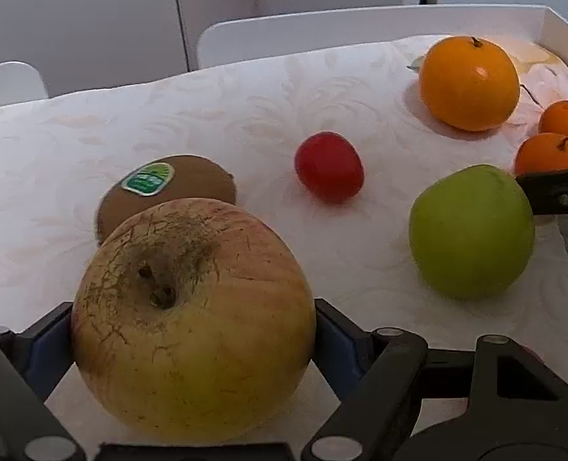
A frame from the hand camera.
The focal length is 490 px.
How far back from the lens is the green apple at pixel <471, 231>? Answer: Somewhere near 168 mm.
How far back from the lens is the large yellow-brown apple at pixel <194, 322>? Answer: Somewhere near 109 mm.
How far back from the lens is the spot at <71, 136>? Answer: Somewhere near 262 mm.
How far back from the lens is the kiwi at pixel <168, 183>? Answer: Somewhere near 187 mm.
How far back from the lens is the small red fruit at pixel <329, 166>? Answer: Somewhere near 218 mm.
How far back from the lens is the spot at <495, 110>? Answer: Somewhere near 245 mm.
